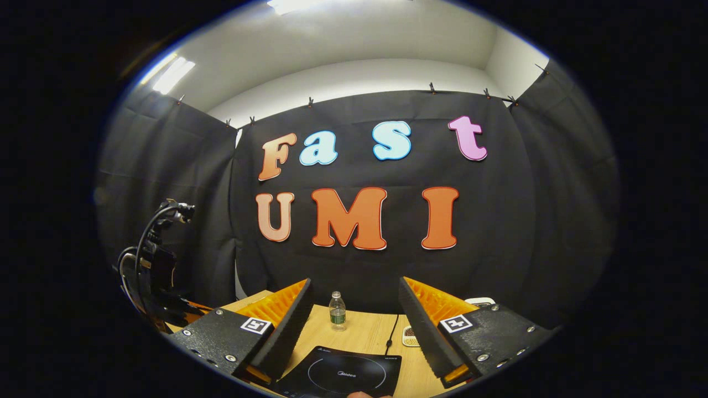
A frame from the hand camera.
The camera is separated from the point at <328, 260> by 69 cm.
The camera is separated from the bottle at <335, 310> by 52 cm.
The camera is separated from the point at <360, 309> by 66 cm.
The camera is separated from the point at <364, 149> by 70 cm.
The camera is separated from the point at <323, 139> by 75 cm.
